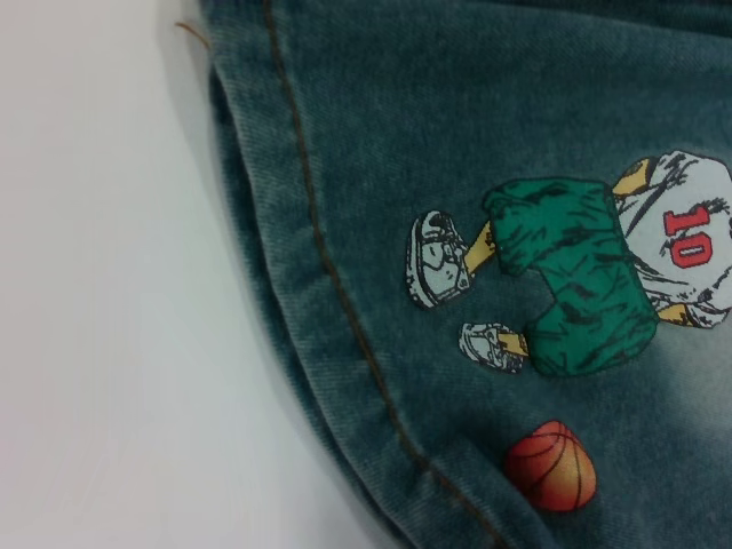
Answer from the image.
> Measure how far the embroidered basketball at (551, 464) and pixel (522, 32) are from each other. [metres] Just the number.
0.119
> What distance is pixel (700, 116) from the camera at? [metres] Just the number.
0.241
> Distance from pixel (526, 124) to pixel (694, 431)? [metres] Just the number.
0.111
> Depth estimate for pixel (526, 124), please. [metres] Just the number.
0.207
> How far away does the embroidered basketball at (551, 464) sit from the point where this was shot? [metres] Just the number.
0.191
> Could you work out the distance between pixel (357, 146) and pixel (122, 236)? [metres] Just the number.
0.062
> Say the depth of pixel (122, 236). [metres] Just the number.
0.154
> pixel (694, 431) vs pixel (450, 78), which is further away
pixel (694, 431)
